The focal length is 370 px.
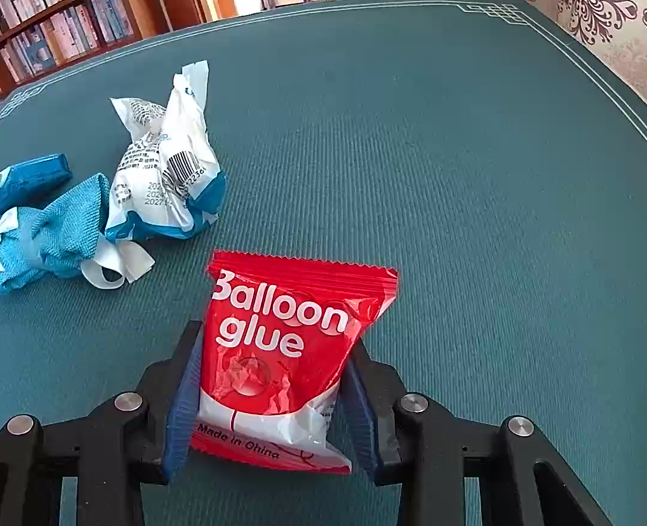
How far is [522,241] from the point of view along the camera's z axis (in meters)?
0.15

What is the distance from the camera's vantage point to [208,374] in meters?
0.10

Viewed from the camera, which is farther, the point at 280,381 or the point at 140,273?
the point at 140,273

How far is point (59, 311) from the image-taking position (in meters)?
0.15

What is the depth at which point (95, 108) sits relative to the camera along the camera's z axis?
28.1cm

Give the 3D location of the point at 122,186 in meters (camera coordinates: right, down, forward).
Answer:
(-0.086, -0.032, 0.141)

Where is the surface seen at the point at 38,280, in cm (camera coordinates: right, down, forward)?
(-16.0, 1.3, 16.7)

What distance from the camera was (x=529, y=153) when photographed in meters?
0.18

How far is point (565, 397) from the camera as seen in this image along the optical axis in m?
0.11

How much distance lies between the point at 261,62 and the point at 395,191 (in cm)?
18.7

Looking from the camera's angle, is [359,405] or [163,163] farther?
[163,163]

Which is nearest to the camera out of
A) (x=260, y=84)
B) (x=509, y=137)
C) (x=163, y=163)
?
(x=163, y=163)

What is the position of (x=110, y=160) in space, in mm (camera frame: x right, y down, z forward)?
(-149, -71, 224)

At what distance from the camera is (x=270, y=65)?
27.3cm

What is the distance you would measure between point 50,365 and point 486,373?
0.614ft

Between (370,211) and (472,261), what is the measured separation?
0.05m

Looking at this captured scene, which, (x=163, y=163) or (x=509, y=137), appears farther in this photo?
(x=509, y=137)

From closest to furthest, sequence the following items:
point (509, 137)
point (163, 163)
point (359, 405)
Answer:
point (359, 405)
point (163, 163)
point (509, 137)

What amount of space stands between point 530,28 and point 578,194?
0.838 ft

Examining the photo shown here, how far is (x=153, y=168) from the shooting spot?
0.15 meters

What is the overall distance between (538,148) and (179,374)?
21.4 centimetres

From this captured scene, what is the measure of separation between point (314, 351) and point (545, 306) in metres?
0.10

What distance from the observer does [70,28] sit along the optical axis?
3.181ft
